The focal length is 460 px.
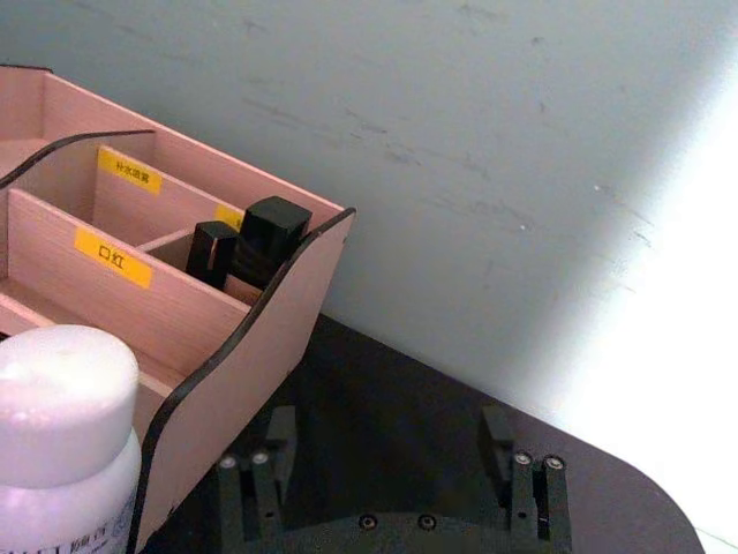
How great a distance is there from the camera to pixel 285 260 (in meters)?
0.25

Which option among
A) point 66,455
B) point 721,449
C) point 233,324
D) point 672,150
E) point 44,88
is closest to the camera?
point 66,455

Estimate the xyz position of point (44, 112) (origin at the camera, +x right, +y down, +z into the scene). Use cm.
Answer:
(-26.0, -13.3, 36.3)

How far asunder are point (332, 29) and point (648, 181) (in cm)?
27.4

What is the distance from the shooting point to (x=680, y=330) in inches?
14.64

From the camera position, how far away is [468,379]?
44.4 centimetres

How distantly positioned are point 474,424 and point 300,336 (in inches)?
6.50

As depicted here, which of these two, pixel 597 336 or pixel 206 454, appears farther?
pixel 597 336

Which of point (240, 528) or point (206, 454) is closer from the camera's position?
point (240, 528)

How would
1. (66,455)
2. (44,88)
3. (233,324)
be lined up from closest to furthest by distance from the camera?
(66,455) → (233,324) → (44,88)

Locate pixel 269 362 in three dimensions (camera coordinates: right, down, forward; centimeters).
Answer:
(-6.0, 5.3, 28.2)

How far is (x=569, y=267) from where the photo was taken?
380mm

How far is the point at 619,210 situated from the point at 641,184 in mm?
24

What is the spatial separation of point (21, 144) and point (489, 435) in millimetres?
402

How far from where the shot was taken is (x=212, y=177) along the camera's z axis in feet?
1.10

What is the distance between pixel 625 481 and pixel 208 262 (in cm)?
37.6

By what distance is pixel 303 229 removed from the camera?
0.839ft

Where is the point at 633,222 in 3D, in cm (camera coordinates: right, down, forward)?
(21.0, -4.3, 35.4)

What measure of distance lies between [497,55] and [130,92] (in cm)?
34.3

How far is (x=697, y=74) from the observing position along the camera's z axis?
0.31 metres

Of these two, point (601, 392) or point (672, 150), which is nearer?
point (672, 150)

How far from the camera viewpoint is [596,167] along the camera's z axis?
1.141 ft

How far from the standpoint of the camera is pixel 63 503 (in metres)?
0.11
